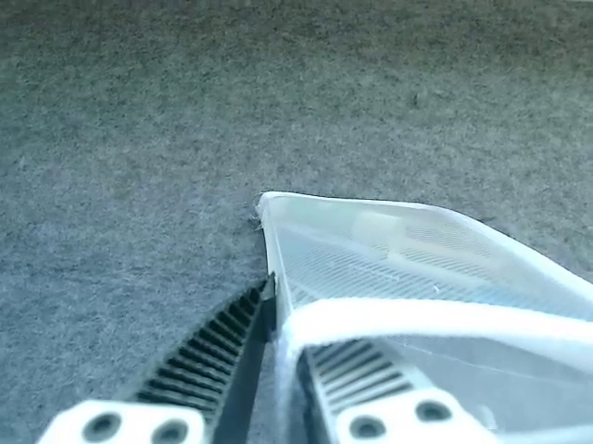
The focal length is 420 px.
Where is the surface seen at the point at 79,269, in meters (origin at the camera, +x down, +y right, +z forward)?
(0.033, -0.143, 0.277)

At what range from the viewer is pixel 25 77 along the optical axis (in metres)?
0.351

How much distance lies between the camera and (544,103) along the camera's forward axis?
0.368 metres

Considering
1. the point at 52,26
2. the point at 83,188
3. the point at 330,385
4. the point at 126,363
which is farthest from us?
the point at 52,26

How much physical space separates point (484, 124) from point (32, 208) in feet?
1.161

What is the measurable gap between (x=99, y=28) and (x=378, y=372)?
1.338 ft

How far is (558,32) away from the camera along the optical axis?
414mm

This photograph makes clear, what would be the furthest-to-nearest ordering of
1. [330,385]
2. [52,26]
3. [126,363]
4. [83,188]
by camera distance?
[52,26] > [83,188] > [126,363] > [330,385]

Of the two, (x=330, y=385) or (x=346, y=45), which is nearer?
(x=330, y=385)

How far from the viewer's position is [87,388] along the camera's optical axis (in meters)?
0.244

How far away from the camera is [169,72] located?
0.361 meters

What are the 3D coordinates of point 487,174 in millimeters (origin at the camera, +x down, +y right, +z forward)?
(-35, 149, 329)

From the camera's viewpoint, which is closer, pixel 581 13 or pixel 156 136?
pixel 156 136

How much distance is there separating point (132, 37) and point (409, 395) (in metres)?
0.396

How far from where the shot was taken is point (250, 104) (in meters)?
0.350

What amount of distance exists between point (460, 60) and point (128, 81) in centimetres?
29.6

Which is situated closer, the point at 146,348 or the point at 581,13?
the point at 146,348

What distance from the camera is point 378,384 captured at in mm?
87

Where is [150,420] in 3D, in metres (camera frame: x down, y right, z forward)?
(0.036, -0.026, 0.075)

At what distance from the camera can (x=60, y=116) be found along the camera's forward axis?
334mm

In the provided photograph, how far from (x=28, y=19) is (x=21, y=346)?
30.2 centimetres

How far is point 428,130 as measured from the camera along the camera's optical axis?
34.6cm

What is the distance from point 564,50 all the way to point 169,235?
40.2cm
